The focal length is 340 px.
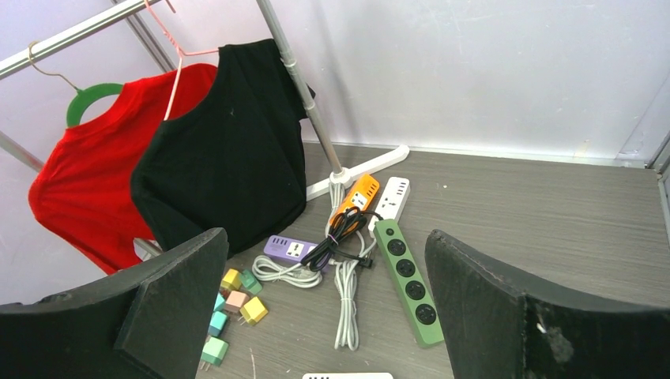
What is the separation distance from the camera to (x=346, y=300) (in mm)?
649

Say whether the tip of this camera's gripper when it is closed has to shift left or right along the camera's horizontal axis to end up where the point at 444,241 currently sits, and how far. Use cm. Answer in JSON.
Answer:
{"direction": "right", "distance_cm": 4.5}

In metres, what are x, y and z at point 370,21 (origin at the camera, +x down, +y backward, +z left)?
(-0.344, -0.679, -0.080)

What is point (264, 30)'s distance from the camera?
789mm

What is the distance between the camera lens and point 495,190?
75.1 cm

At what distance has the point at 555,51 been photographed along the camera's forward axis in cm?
59.6

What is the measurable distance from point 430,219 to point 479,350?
68.1 centimetres

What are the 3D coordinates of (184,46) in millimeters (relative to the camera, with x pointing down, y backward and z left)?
(-398, -913, 394)

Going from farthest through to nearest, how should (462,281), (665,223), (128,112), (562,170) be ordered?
(562,170) > (665,223) > (128,112) > (462,281)

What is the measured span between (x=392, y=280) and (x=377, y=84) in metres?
0.441

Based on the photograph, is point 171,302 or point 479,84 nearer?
point 171,302

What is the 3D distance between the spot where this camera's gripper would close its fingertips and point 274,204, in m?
0.610

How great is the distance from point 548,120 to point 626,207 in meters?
0.220

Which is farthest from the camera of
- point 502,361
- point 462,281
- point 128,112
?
point 128,112

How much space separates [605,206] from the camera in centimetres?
66.4

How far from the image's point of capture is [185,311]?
0.108m

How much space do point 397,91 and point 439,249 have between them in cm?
71.7

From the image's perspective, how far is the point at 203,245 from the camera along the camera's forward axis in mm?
123

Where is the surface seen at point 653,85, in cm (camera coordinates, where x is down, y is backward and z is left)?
(-18.7, -58.4, -55.7)

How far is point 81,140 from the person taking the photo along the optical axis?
56.1 cm

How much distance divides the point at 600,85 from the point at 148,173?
79.1cm

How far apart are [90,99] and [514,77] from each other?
75.8 centimetres

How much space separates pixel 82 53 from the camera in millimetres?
785

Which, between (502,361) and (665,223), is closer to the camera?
(502,361)

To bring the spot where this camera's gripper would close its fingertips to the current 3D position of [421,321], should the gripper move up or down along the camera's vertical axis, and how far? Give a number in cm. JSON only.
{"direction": "down", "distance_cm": 20.3}

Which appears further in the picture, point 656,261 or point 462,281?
point 656,261

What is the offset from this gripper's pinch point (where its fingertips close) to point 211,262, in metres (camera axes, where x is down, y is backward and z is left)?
(0.008, 0.020, 0.042)
